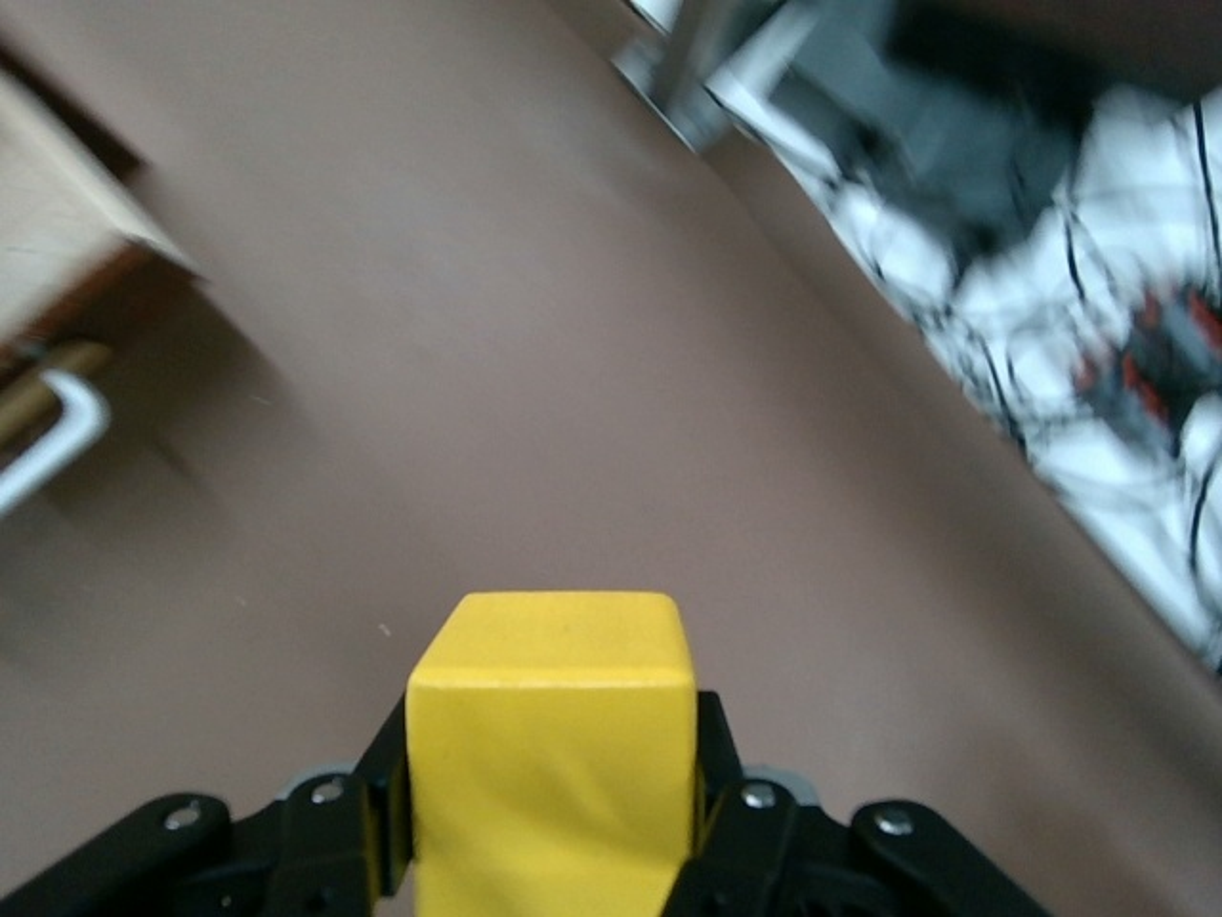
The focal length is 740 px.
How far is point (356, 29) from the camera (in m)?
0.55
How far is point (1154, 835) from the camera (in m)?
0.61
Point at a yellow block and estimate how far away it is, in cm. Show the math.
Location: (548, 698)
Edges: (409, 754), (694, 754)
Size in the image = 694 - 409 = 285 px
Actual size ≈ 5.0 cm
Depth = focal length · actual size / size in the image = 740 · 5.0 / 285 = 13.0 cm
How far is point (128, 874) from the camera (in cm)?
9.7
